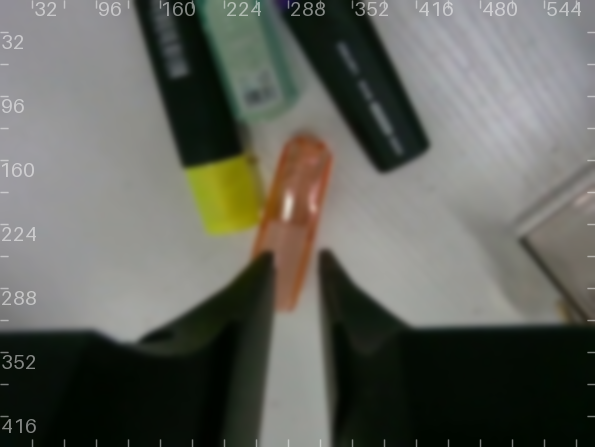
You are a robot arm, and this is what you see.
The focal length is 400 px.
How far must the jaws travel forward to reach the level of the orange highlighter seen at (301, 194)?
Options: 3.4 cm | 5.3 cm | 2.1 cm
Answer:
3.4 cm
